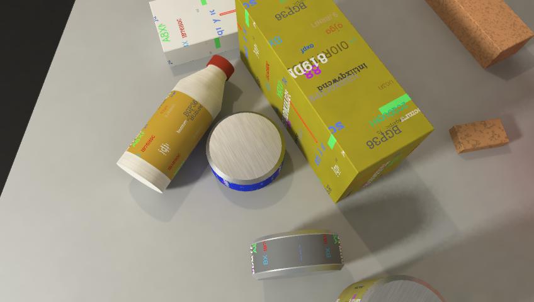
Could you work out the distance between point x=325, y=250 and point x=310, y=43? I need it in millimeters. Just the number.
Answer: 190
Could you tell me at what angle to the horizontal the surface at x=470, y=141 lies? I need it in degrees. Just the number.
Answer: 0
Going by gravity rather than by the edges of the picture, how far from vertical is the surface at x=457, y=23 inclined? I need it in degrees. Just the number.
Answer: 0
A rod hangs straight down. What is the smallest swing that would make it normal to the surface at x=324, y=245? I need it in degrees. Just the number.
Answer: 32
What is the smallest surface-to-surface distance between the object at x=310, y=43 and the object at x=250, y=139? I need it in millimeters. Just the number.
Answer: 14
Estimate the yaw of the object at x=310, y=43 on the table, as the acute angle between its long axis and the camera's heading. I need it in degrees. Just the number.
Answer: 31
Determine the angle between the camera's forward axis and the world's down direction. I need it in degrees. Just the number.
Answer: 21
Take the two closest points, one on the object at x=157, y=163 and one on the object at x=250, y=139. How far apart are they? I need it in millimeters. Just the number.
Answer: 7
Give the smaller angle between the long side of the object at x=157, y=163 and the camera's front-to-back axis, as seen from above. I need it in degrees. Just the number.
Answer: 29
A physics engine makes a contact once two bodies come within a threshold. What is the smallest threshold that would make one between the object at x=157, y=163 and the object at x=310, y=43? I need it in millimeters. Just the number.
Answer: 21
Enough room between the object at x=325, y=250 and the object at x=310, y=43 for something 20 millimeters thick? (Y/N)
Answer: Y
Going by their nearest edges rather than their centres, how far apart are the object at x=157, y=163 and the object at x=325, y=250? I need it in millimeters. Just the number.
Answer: 109
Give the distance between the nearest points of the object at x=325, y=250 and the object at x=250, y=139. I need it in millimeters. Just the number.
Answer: 59
